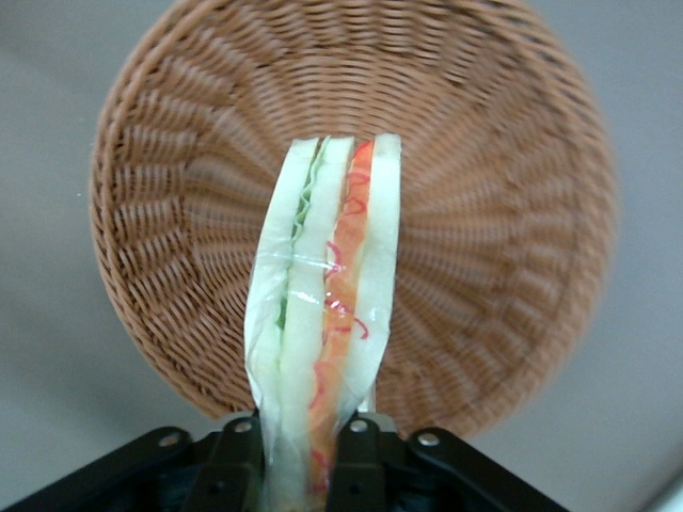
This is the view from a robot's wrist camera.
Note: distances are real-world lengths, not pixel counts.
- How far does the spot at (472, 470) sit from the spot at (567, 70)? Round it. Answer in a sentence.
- Between the spot at (567, 70) and the spot at (472, 470), the distance is 19 cm.
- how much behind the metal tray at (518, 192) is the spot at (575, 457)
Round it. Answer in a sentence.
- I can't answer that: there isn't a metal tray in the photo.
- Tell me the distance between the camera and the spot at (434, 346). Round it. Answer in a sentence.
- Relative to the camera, the spot at (434, 346) sits at a depth of 28 cm.
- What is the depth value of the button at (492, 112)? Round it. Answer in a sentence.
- This photo doesn't show any button.
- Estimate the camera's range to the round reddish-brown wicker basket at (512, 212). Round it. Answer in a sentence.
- The round reddish-brown wicker basket at (512, 212) sits 26 cm from the camera.
